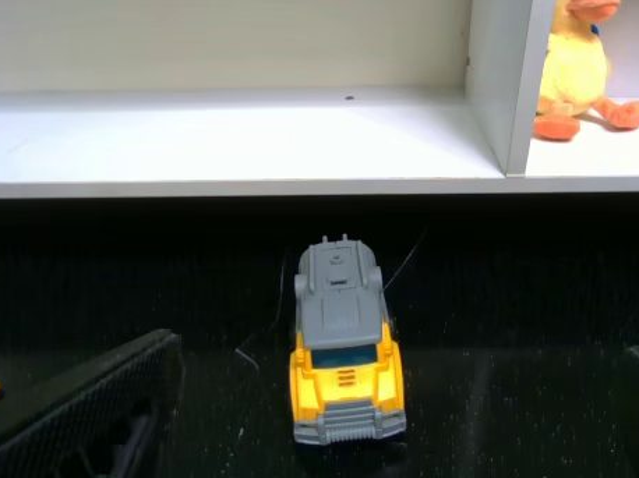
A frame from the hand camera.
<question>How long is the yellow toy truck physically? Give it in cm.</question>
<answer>approximately 10.6 cm</answer>
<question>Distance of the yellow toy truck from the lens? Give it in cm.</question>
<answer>approximately 21.6 cm</answer>
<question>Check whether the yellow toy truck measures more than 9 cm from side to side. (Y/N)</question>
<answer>N</answer>
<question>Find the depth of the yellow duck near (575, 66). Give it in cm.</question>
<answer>approximately 33.8 cm</answer>
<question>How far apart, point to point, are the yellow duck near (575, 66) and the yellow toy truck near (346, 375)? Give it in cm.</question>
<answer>approximately 28.1 cm</answer>
